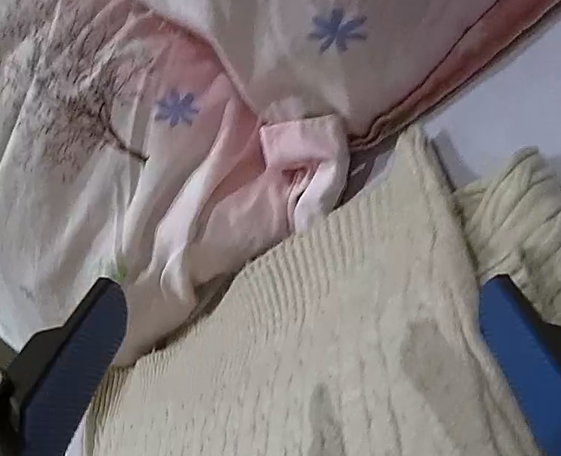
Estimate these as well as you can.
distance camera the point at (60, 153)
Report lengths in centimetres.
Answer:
28.1
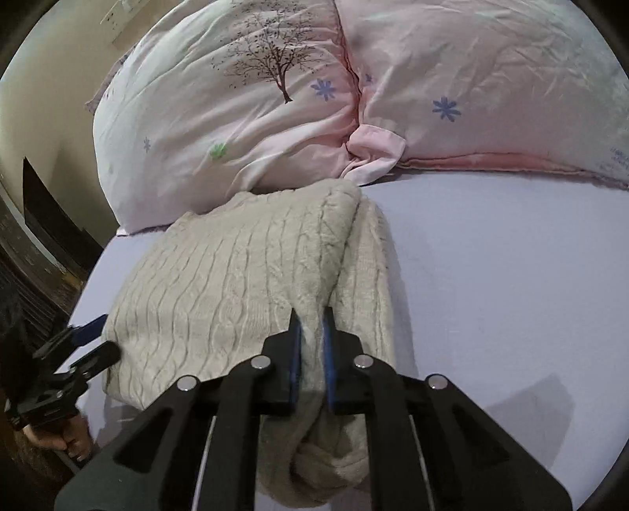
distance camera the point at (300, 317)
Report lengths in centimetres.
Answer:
10.9
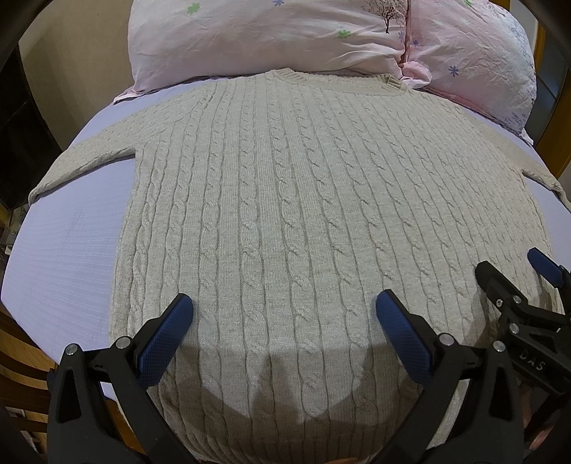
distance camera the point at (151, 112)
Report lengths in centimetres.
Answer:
23.6
